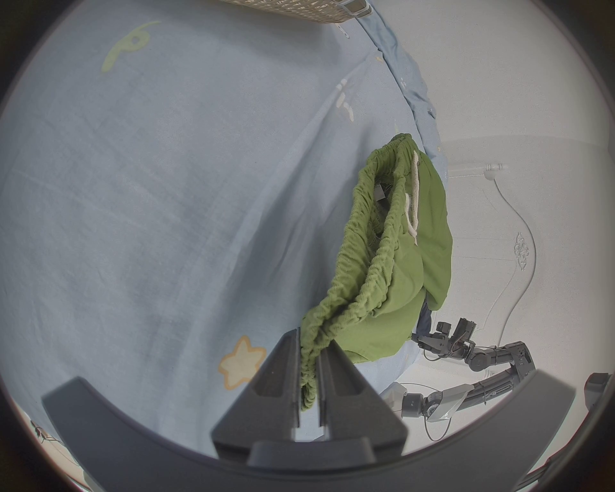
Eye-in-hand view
Question: i need the depth for the surface at 243,212
Tell me briefly.
Answer: 8.5 centimeters, roughly.

Question: how far the surface at 350,250 from the surface at 415,117
Tell me briefly.
Answer: I get 72.0 centimeters.

Question: Is the surface at 350,250 located more distant from the camera compared to the surface at 415,117? Return a boolean.
Answer: False

Question: The surface at 248,316: more than 5.3 centimeters from the lens or not? Return a boolean.
Answer: True

